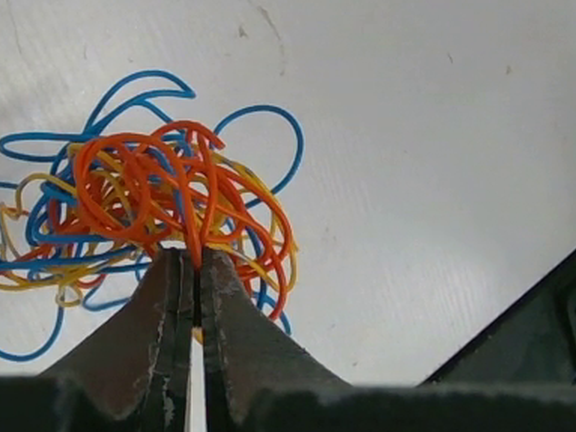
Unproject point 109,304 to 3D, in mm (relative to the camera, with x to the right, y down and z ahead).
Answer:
(-81, 39, 291)

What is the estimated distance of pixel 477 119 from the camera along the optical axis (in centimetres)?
41.5

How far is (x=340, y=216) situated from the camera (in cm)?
36.2

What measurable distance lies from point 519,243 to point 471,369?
0.286 feet

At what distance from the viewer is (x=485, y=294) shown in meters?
0.439

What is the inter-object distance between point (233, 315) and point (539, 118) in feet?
1.291

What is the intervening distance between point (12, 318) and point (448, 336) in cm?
26.5

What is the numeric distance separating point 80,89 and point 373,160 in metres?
0.168

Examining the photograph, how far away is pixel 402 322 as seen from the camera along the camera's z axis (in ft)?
1.312

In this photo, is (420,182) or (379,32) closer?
(379,32)

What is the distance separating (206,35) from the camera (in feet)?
0.992

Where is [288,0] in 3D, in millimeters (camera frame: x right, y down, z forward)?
(-1, -107, 326)

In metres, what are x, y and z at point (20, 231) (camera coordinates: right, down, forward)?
(-0.111, 0.006, 0.264)

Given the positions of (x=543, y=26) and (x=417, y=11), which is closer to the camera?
(x=417, y=11)

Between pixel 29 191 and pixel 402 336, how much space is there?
9.19 inches

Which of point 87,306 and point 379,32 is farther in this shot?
point 379,32

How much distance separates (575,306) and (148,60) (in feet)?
1.157

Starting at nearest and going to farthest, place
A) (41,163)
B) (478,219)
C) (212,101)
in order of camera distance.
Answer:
1. (41,163)
2. (212,101)
3. (478,219)

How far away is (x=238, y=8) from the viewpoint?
1.017ft

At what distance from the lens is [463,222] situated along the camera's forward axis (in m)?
0.420

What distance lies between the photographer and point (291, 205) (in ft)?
1.123

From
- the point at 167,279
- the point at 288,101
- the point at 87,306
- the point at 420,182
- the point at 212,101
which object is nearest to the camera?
the point at 167,279

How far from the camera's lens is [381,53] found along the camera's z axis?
1.196 feet
